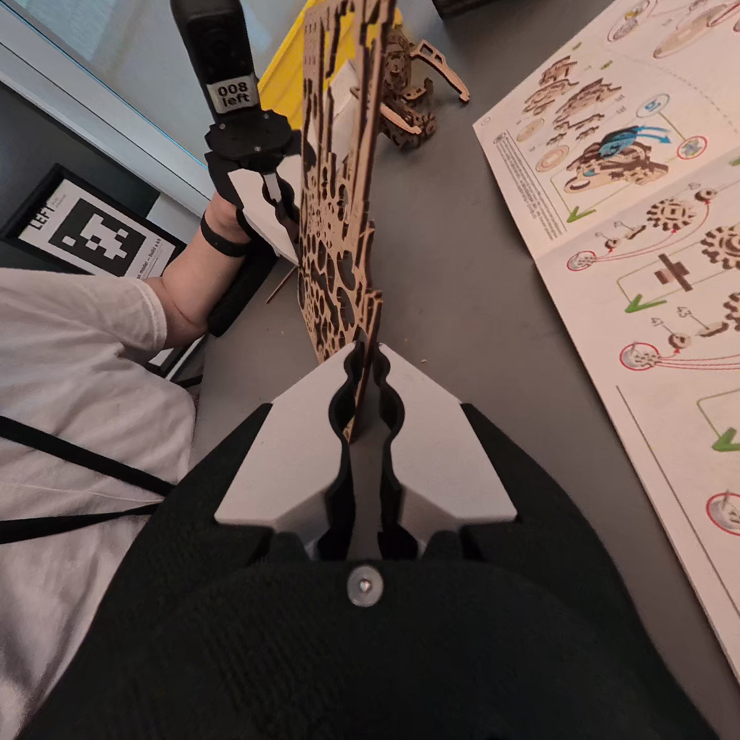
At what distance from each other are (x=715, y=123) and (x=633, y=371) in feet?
0.319

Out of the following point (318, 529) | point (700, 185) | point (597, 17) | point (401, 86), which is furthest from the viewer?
point (401, 86)

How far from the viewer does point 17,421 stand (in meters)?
0.259

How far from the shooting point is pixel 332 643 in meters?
0.044

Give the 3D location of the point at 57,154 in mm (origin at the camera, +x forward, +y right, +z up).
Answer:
(1097, -1105, 761)

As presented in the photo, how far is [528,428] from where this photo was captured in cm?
12.0

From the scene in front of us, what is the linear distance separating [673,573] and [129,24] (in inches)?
128.78

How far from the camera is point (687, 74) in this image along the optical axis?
4.83 inches

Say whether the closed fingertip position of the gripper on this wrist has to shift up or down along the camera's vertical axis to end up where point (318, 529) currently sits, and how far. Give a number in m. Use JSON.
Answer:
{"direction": "down", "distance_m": 0.050}

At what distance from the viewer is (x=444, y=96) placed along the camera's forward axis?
279 millimetres

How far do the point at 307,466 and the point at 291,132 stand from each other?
1.038ft

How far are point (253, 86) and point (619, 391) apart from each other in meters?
0.347

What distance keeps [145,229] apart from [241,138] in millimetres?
831

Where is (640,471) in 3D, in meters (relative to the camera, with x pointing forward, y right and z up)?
(0.093, 0.081, -0.030)

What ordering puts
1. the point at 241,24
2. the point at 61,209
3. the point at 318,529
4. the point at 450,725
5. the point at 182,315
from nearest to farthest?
the point at 450,725 < the point at 318,529 < the point at 241,24 < the point at 182,315 < the point at 61,209

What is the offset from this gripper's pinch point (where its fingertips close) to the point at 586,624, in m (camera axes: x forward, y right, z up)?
(-0.108, 0.033, -0.051)

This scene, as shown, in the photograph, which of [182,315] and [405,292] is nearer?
[405,292]

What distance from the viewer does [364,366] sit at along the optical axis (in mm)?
138

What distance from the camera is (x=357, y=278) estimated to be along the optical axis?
13.6cm

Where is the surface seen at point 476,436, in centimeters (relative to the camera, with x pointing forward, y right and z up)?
(8.4, 2.9, -1.8)

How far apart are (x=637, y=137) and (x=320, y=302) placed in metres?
0.169

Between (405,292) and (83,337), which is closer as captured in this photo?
(405,292)

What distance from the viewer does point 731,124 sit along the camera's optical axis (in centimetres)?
11.0

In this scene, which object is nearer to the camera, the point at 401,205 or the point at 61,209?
the point at 401,205

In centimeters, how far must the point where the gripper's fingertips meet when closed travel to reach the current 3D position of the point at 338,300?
3.1

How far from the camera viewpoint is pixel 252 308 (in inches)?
16.38

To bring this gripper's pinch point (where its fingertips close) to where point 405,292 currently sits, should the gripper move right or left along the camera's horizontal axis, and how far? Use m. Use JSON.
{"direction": "right", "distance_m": 0.025}
